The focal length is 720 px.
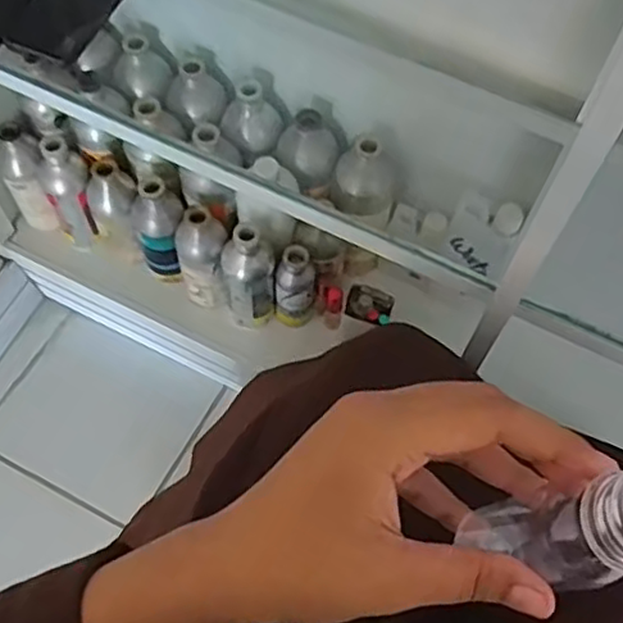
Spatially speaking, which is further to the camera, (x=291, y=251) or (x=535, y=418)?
(x=291, y=251)

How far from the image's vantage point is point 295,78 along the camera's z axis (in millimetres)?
1117

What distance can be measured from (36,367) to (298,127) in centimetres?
58.2

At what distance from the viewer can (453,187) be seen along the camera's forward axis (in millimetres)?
926

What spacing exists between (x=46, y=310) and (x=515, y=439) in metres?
1.080

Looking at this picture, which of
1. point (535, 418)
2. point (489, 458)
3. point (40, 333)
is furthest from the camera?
point (40, 333)

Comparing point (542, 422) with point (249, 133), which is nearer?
point (542, 422)

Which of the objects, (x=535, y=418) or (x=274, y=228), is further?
(x=274, y=228)

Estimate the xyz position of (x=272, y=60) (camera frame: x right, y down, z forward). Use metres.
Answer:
(-0.056, -0.363, 1.090)

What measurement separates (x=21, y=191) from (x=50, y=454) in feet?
1.433

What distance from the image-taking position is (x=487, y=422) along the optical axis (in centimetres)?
24.9

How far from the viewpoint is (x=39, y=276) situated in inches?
46.72

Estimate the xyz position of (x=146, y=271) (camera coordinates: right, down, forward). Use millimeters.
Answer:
(-247, -59, 1095)

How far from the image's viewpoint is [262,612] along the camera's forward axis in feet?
0.849

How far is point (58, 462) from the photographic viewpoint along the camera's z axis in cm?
121.7

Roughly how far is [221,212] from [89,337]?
41.3 cm

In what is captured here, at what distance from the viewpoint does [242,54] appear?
1079 millimetres

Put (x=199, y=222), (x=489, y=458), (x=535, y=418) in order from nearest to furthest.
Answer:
1. (x=535, y=418)
2. (x=489, y=458)
3. (x=199, y=222)

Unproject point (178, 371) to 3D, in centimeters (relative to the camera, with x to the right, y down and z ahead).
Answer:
(-24.8, 11.2, 134.4)

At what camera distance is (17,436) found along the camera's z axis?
1.164 meters

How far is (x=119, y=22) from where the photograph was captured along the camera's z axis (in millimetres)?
987

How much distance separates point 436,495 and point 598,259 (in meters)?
0.596

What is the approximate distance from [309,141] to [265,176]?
8.9 centimetres
